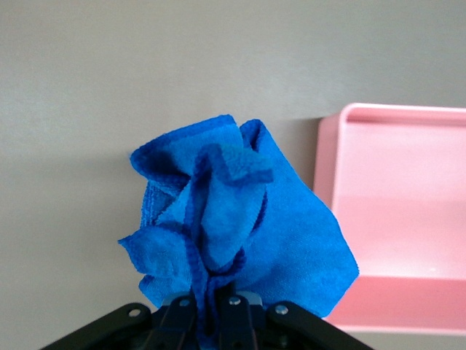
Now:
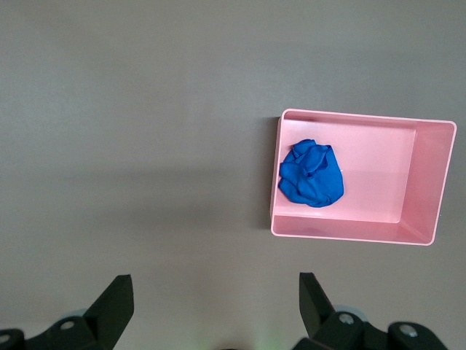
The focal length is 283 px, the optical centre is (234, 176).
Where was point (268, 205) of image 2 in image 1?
hidden
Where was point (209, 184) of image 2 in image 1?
hidden
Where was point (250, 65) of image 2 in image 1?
[271, 30]
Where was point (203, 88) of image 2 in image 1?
[192, 73]
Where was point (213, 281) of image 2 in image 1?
out of view
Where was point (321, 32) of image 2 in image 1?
out of view
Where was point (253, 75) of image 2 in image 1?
[275, 48]
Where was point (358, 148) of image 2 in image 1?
[451, 165]
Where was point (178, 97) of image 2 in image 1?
[151, 89]
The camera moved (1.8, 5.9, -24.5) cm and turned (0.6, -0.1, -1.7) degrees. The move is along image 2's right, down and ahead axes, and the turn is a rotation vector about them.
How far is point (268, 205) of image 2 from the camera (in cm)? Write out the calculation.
Same point in image 1: hidden, so can't triangulate
Depth by eye ≈ 64.4 cm
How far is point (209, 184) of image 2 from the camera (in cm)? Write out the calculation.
Same point in image 1: hidden, so can't triangulate
Depth by eye ≈ 63.6 cm
